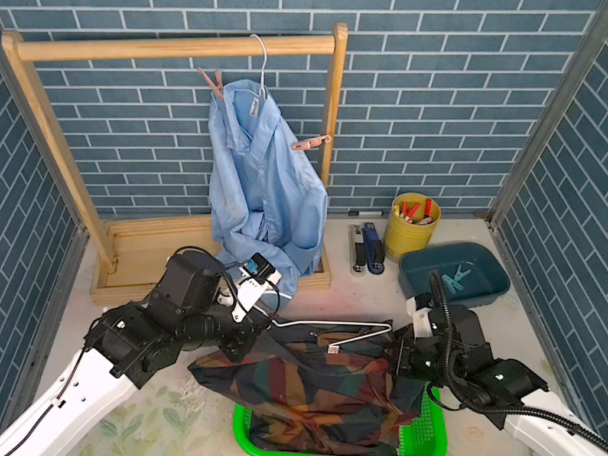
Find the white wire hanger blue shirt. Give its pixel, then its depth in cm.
(263, 93), 77.8 cm
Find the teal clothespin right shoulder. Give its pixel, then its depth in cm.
(453, 284), 107.7 cm
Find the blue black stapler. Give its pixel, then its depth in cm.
(374, 247), 110.9 cm
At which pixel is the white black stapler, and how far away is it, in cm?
(360, 256), 107.5 cm
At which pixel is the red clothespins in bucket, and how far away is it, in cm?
(403, 209), 107.0 cm
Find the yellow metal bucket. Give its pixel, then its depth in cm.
(412, 218), 109.2 cm
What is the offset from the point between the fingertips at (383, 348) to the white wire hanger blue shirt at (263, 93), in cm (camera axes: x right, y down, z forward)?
-22.4, -46.4, -4.1
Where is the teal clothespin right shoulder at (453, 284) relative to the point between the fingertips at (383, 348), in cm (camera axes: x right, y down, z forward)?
24.0, -10.3, 25.8
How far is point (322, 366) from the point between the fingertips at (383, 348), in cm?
13.4
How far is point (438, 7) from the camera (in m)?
0.849
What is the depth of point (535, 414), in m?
0.519
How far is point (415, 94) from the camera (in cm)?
99.0
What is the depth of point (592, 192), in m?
0.901
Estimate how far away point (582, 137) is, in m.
0.939
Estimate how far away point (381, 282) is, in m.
1.099
